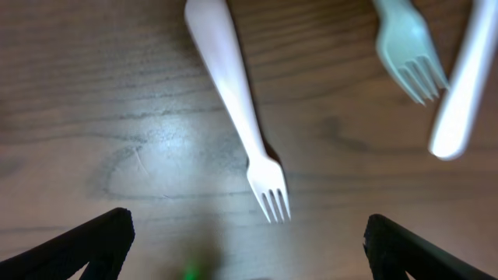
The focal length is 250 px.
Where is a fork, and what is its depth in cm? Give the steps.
Location: (407, 54)
Edges: (381, 58), (431, 39)
Apparent size = sqrt((431 - 381)^2 + (58 - 39)^2) = 53 px
Actual size ≈ 3.1 cm
Distance from the camera = focal length * actual size / apparent size = 250 * 3.1 / 53 = 14.6 cm
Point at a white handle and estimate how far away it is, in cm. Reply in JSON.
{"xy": [452, 129], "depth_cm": 17.8}
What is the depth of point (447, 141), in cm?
18.2
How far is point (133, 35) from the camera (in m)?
0.139
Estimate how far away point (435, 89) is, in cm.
16.4
